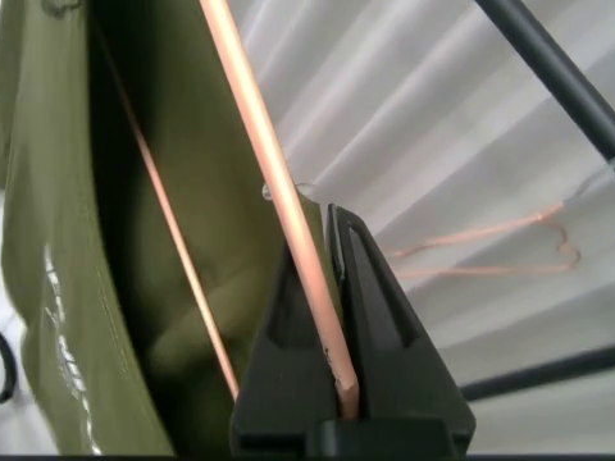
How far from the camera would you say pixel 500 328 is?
103.1 cm

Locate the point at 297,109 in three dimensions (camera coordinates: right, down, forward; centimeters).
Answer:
(-3.6, -41.5, 142.3)

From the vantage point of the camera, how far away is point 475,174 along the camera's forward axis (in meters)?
1.018

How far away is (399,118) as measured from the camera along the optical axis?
44.36 inches

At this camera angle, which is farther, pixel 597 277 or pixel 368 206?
pixel 368 206

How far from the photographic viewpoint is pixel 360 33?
1165 mm

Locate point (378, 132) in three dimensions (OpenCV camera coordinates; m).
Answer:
(0.198, -0.276, 1.180)

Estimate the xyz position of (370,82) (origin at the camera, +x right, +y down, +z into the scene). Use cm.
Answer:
(17.6, -41.6, 117.4)

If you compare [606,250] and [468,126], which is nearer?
[606,250]

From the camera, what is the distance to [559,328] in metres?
0.953

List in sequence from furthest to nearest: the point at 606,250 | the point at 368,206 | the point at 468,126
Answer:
the point at 368,206
the point at 468,126
the point at 606,250

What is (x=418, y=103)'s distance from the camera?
3.540 ft

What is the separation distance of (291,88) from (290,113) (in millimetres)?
88

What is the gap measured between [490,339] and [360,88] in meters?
0.766

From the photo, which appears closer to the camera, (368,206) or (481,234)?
(481,234)

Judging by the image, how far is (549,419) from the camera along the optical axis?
1.032 metres

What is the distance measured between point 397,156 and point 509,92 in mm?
331

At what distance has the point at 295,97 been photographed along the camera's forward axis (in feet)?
4.662

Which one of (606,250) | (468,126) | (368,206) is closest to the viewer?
(606,250)

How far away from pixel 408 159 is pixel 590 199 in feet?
1.456

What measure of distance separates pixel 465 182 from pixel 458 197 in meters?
0.045

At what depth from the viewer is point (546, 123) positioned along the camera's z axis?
0.882m

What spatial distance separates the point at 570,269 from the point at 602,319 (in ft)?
0.392
